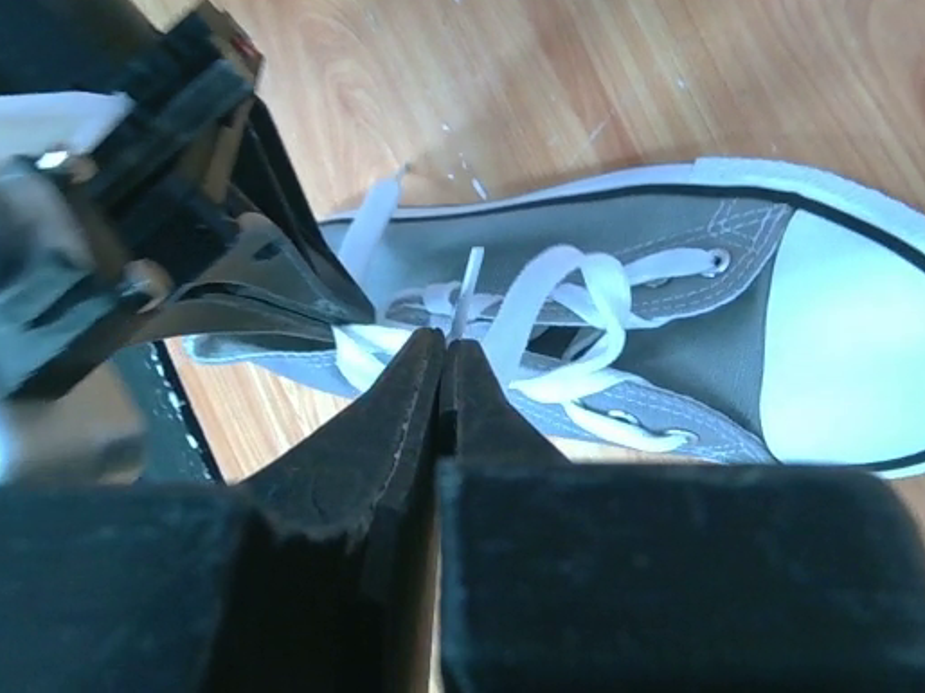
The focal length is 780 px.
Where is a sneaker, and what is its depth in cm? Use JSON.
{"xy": [720, 310], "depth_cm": 20.7}
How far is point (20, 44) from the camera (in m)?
0.138
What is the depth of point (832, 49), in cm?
22.2
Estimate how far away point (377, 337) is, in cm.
23.3
